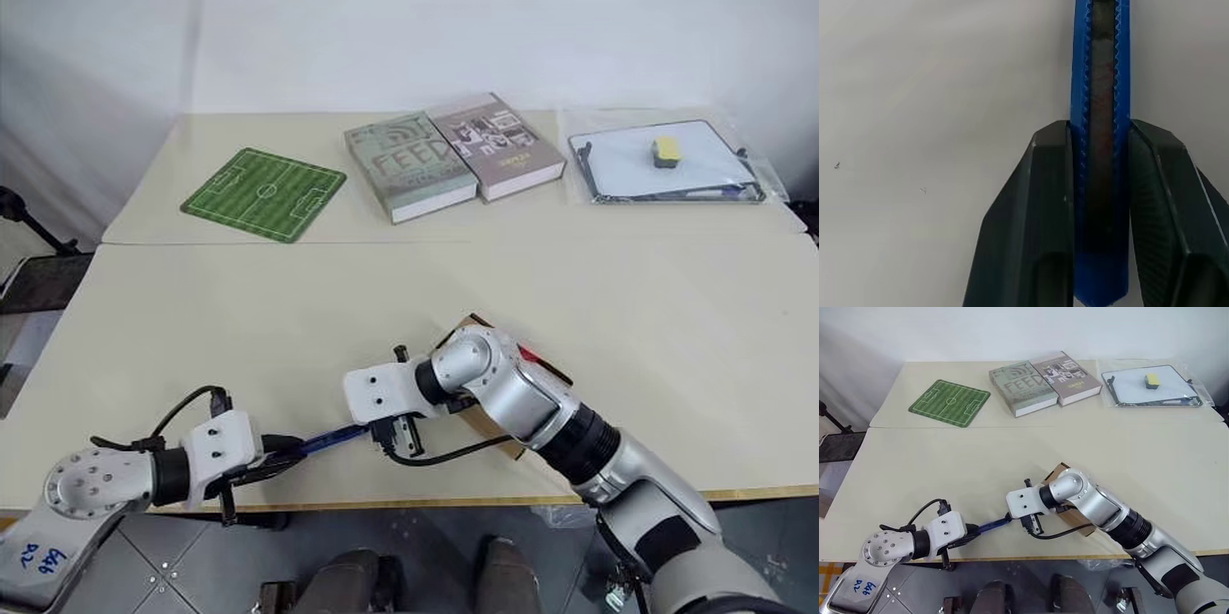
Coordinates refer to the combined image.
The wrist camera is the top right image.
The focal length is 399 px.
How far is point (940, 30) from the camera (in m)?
0.120
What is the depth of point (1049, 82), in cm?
11.2
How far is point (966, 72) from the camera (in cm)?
11.5
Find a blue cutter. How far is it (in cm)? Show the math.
Position in the image: (1100, 66)
Endpoints: (1071, 87), (1129, 88)
Span in pixels = √((1129 − 1071)² + (88 − 87)²) = 58 px
True span ≈ 1.4 cm
Distance from the camera = focal length × true span / span in pixels = 399 × 1.4 / 58 = 9.6 cm
